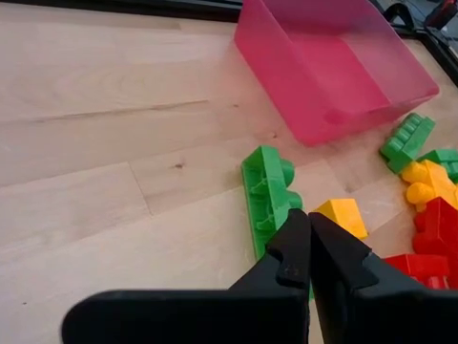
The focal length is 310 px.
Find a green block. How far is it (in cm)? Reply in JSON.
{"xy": [401, 148], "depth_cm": 38.0}
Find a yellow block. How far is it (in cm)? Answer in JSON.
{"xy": [340, 209], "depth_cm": 26.9}
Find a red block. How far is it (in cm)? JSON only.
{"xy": [437, 220], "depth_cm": 32.7}
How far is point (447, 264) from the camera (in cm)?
31.2
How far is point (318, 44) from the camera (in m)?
0.46
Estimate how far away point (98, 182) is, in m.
0.21
